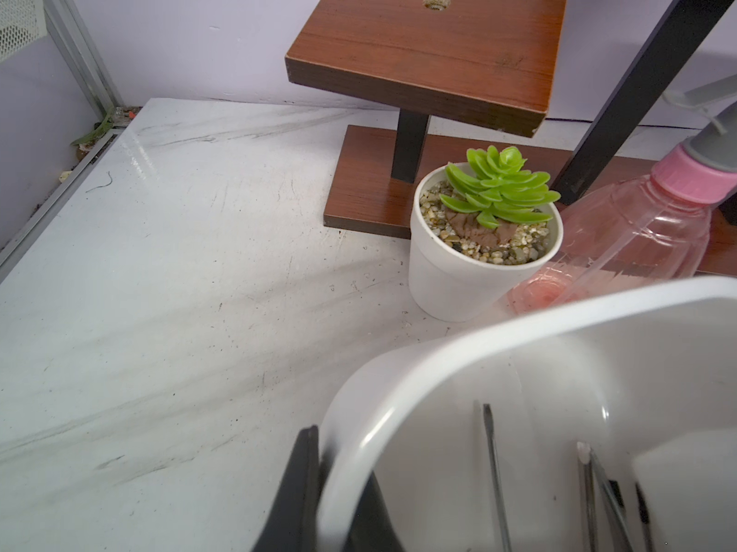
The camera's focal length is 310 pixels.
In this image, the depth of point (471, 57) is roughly 187 millimeters.
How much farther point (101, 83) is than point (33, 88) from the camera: 73 millimeters.
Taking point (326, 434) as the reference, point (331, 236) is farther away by 220 millimeters.
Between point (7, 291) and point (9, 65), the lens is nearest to point (7, 291).
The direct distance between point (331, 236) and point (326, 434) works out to 235 millimeters.
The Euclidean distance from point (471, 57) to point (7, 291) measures 407 millimeters.
